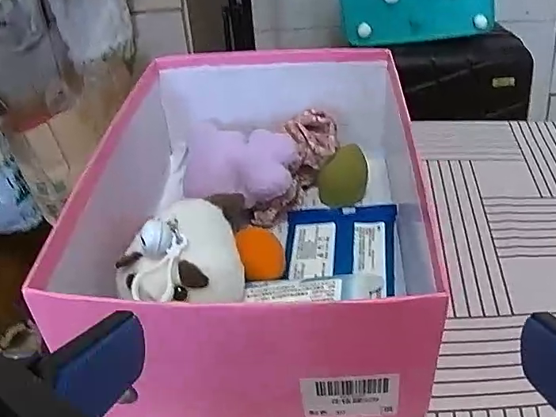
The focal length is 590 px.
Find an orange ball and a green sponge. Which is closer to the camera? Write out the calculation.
Orange ball: at (260, 252), depth ≈ 37.4 cm
Green sponge: at (344, 173), depth ≈ 45.1 cm
Comparison: 37.4 < 45.1
Closer: orange ball
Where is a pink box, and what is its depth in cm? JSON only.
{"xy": [237, 350], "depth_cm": 25.5}
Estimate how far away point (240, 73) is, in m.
0.472
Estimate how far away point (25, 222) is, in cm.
119.8
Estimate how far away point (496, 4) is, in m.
1.191
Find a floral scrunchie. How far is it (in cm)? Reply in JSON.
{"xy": [312, 131], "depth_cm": 46.1}
